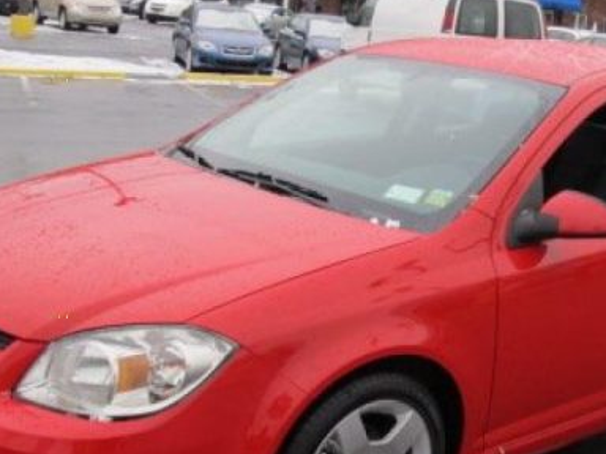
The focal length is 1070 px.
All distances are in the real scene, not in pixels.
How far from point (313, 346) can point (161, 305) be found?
1.44ft

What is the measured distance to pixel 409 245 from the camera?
3.36m

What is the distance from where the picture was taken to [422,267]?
332 cm

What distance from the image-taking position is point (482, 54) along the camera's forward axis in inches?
175

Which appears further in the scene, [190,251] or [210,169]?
[210,169]

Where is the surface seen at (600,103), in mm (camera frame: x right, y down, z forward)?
(1131, -471, 4007)

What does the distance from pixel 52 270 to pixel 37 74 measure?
17.2m

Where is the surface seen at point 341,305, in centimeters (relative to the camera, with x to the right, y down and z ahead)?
(11, 23, 310)

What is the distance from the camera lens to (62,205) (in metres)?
3.79

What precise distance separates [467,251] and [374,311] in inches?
18.4

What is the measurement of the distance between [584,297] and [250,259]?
4.27 feet

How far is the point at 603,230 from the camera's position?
3502 mm

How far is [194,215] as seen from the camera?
357 centimetres

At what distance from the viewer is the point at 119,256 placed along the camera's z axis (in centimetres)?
326

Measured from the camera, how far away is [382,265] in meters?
3.25

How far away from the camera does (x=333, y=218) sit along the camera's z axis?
3547 mm

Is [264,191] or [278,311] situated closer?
[278,311]

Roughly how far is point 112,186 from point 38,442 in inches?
55.3

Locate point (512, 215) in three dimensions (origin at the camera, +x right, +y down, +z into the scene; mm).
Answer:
(709, -40, 3588)

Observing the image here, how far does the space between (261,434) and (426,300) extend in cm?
69

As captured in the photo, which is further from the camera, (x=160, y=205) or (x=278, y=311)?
(x=160, y=205)
